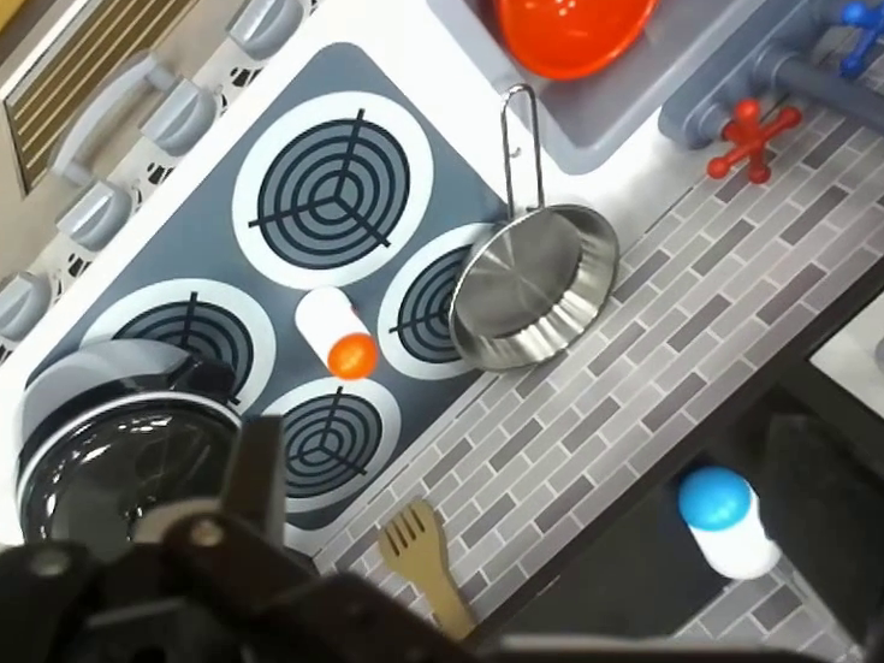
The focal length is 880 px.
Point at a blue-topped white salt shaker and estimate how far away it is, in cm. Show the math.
Pixel: (721, 505)
Edge pixels: (699, 469), (758, 576)
Size in the image = √((758 − 699)² + (576 − 469)²) = 122 px
Physical size ≈ 5.4 cm
Distance from the camera = focal length × physical size / size in the image = 880 × 5.4 / 122 = 39.0 cm
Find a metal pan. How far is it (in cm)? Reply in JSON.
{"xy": [534, 285], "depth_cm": 57.7}
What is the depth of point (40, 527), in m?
0.443
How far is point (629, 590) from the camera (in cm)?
42.2
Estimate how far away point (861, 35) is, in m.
0.518
